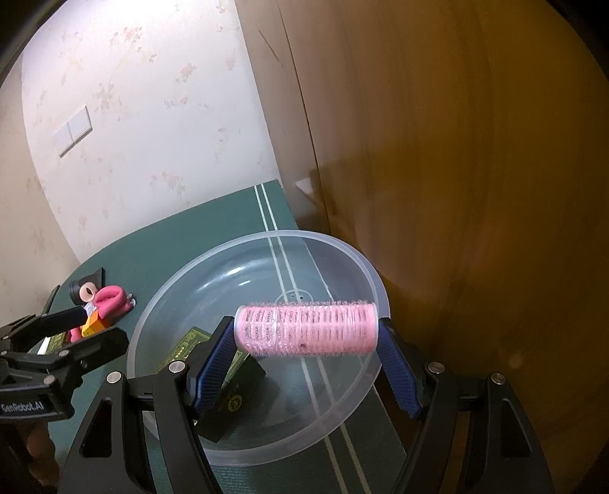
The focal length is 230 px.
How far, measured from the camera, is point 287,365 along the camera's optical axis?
17.6 centimetres

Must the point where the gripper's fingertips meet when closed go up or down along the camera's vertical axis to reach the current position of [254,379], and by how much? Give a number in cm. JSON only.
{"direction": "down", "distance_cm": 5.4}

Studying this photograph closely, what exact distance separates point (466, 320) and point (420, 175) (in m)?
0.07

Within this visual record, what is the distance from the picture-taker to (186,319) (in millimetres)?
228

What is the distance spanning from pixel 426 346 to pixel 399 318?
34mm

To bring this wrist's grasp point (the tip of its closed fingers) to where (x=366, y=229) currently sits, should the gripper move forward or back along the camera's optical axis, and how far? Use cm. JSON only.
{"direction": "forward", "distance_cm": 5.2}

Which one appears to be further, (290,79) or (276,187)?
(276,187)

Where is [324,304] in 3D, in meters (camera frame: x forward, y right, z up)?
(0.115, 0.010, -0.023)

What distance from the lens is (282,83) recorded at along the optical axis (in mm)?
241

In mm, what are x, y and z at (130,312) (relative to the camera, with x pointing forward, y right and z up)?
(265, -251, -79)

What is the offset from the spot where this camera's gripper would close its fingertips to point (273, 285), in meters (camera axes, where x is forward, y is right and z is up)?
(0.116, -0.033, 0.008)

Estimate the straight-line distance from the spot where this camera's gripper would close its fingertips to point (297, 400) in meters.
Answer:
0.07

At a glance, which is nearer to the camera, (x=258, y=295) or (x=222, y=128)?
(x=258, y=295)

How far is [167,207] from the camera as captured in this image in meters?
0.60

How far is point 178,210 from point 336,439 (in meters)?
0.68

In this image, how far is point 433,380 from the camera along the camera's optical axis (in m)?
0.06

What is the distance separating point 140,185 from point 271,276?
0.57 m

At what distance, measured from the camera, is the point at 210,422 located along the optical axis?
0.375 ft

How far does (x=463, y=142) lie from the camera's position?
0.06 metres

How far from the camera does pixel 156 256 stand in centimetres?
32.6

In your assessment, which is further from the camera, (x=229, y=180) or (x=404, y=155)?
(x=229, y=180)

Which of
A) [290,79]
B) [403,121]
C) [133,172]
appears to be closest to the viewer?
[403,121]

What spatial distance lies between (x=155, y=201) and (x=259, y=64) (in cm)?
47.1

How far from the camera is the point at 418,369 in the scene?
70 mm

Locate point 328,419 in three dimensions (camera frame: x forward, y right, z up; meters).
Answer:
(0.109, 0.013, -0.091)

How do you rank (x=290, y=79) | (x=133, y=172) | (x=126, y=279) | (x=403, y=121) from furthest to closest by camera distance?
(x=133, y=172), (x=126, y=279), (x=290, y=79), (x=403, y=121)

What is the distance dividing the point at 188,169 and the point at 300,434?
0.65 m
